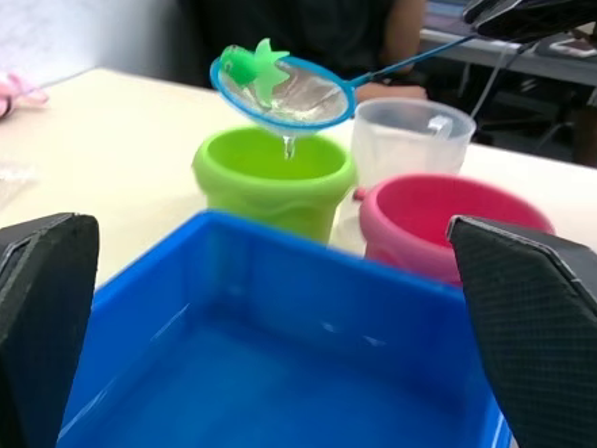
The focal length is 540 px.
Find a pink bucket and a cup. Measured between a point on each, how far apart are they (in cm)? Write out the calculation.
Pink bucket: pixel (406, 213), depth ≈ 36.1 cm
Cup: pixel (248, 179), depth ≈ 34.3 cm
Difference across the image ≈ 10.9 cm
Depth difference = 36.1 − 34.3 = 1.8 cm
Total distance = √(difference across the image² + depth difference²) = √(10.9² + 1.8²) = 11.0 cm
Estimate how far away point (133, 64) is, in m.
0.886
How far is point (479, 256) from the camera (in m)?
0.089
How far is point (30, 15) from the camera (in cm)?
70.4
